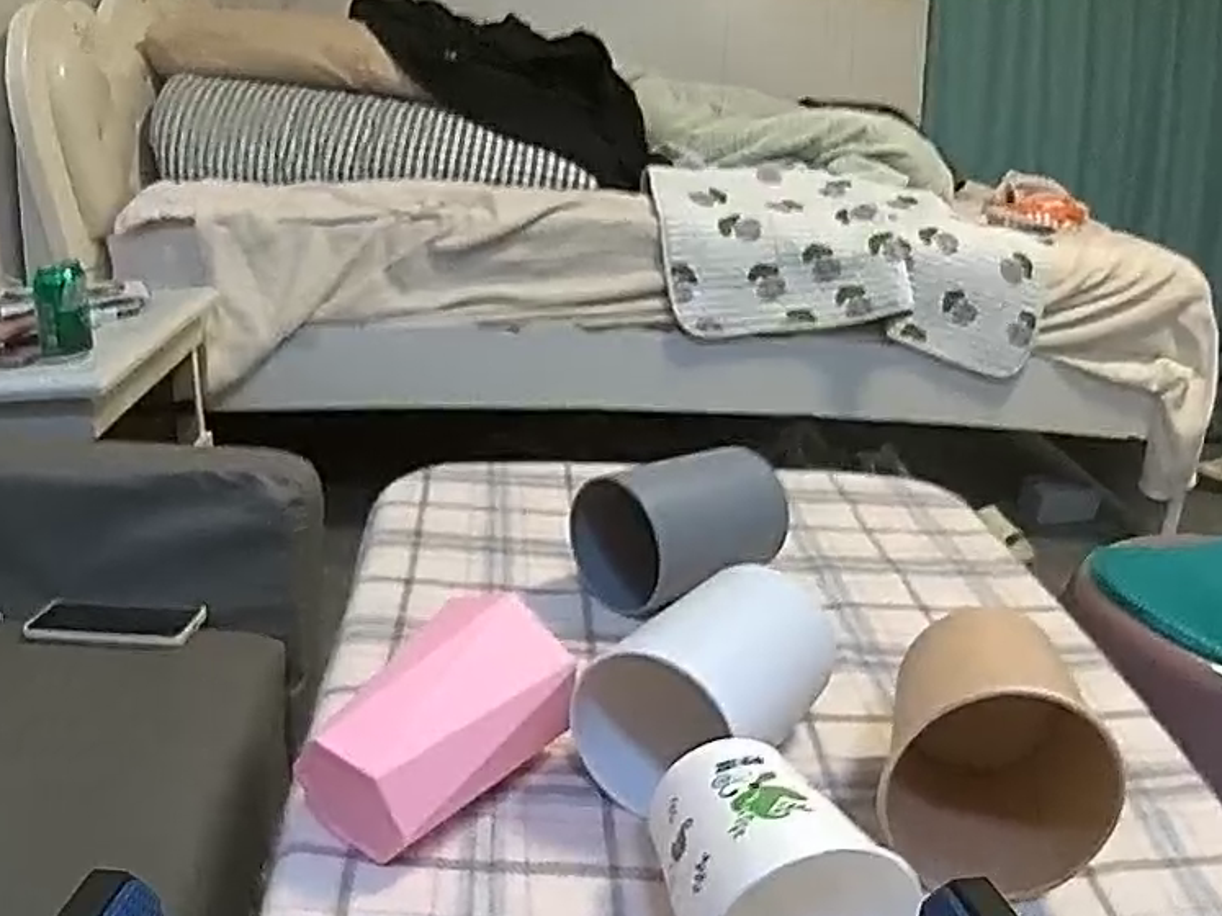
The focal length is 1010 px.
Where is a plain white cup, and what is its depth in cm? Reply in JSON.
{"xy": [733, 658], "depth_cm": 35.4}
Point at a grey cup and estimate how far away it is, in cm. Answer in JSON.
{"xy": [660, 525], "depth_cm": 47.0}
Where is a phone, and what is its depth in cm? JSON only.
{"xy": [69, 620], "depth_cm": 85.2}
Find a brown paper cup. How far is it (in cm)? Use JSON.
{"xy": [1005, 784], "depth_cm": 37.7}
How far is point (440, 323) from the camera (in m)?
1.51
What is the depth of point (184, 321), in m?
1.28
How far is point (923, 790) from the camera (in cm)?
37.7
